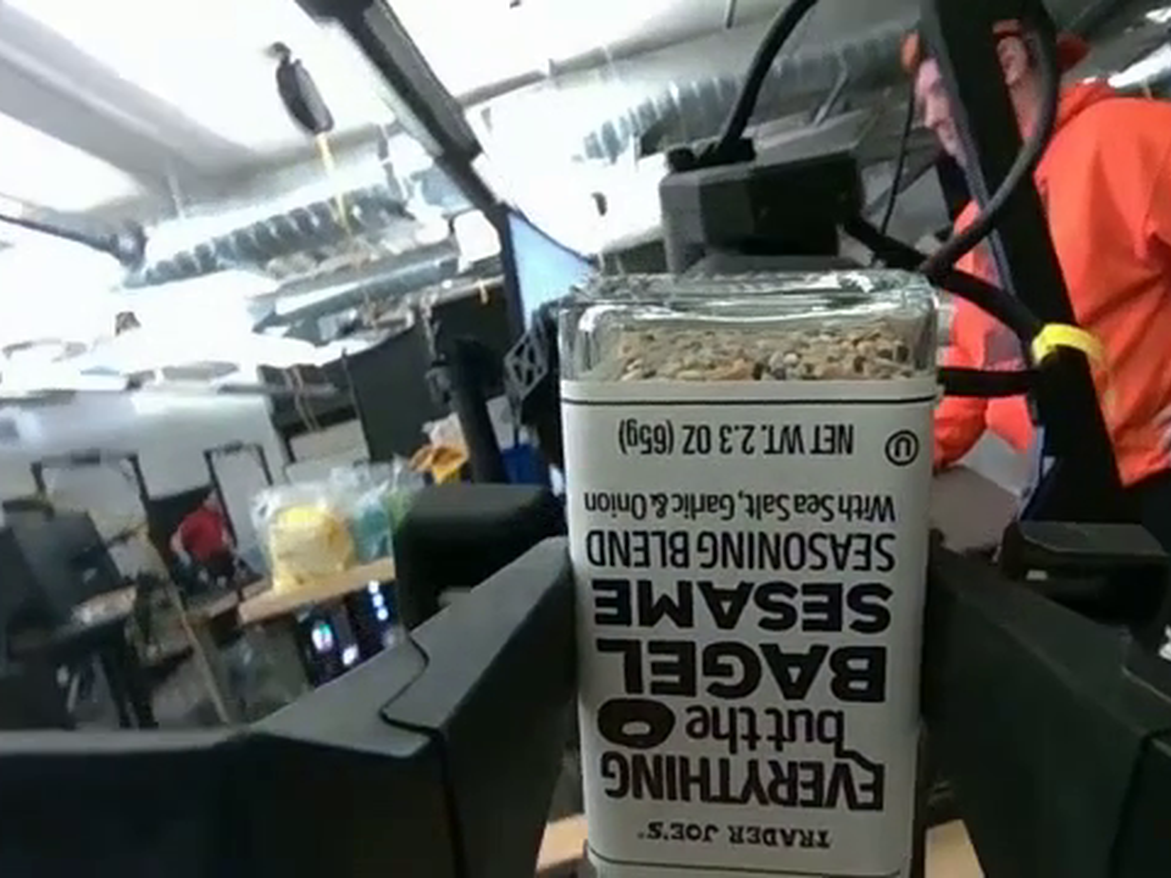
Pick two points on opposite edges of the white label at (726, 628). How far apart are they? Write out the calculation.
Physical size ~ 3.9 cm
Edge pixels: (582, 631), (921, 626)
Size in pixels = sqrt((921 - 582)**2 + (631 - 626)**2) = 339 px
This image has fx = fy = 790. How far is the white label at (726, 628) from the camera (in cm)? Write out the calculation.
Distance from the camera = focal length * physical size / size in pixels = 790 * 3.9 / 339 = 9.1 cm
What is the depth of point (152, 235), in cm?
364.8
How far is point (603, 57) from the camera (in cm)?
333.0
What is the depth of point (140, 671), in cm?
357.3
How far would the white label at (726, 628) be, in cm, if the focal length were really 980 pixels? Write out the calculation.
Distance from the camera = focal length * physical size / size in pixels = 980 * 3.9 / 339 = 11.3 cm
